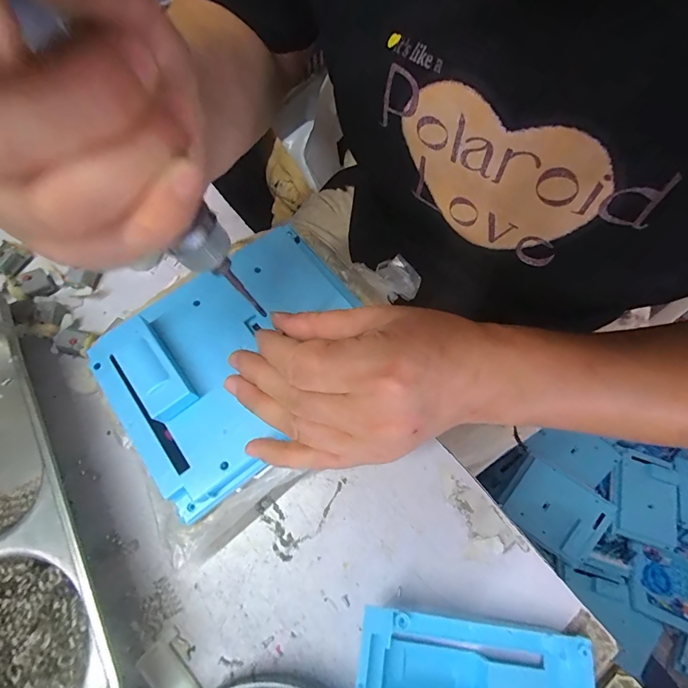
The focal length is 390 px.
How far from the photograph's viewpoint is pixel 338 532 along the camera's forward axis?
0.839ft

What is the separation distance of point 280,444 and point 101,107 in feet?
0.516

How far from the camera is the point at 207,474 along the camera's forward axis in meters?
0.215

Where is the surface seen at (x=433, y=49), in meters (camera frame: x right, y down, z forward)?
(0.039, -0.129, 0.172)

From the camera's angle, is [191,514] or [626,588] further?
[626,588]

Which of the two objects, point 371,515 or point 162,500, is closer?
point 162,500

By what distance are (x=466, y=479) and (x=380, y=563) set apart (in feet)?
0.256

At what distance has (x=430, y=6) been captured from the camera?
0.168 meters

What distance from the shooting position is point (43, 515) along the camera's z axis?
8.80 inches

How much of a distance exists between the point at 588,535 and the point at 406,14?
78.9 cm

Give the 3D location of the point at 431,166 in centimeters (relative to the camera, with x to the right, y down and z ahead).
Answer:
(4.8, -9.7, 21.5)

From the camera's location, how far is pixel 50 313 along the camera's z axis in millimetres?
298

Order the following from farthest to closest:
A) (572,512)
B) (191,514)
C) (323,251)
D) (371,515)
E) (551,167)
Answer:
1. (572,512)
2. (323,251)
3. (371,515)
4. (191,514)
5. (551,167)

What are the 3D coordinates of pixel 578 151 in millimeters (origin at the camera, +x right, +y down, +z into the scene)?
(97, -80, 163)

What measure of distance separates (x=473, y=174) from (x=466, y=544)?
0.729 ft

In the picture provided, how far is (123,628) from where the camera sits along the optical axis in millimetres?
235

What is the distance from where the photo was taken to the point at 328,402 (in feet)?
0.578

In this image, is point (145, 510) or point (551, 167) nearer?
point (551, 167)

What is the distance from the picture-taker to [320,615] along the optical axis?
0.787 feet

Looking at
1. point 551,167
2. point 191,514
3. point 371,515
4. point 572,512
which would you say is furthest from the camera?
point 572,512

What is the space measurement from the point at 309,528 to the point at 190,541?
2.90 inches

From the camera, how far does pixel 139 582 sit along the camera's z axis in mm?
246

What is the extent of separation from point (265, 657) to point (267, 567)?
4.7cm
